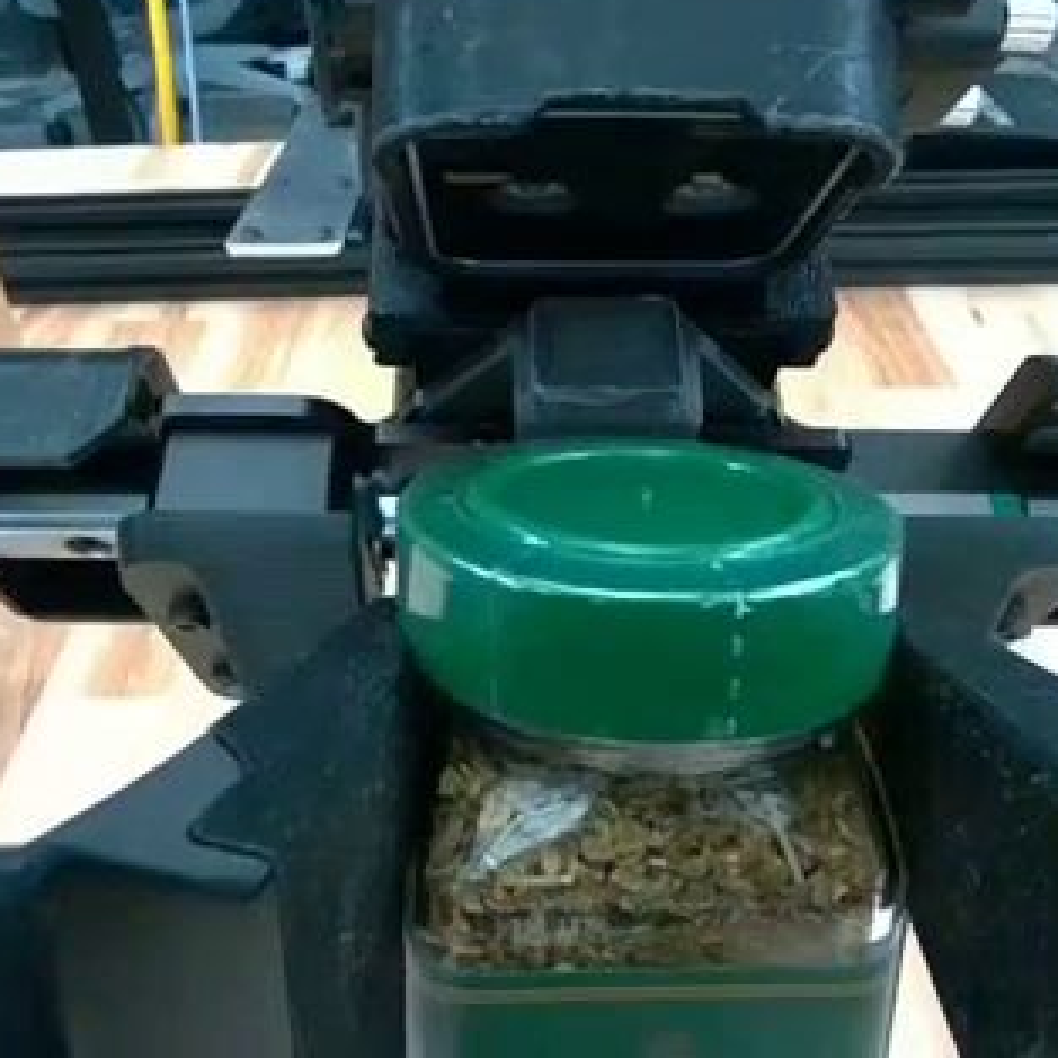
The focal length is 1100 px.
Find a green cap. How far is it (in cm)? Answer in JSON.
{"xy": [647, 579], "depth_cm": 8.0}
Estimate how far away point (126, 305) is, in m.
0.486
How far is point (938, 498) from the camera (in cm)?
14.3
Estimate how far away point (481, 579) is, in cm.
8.4
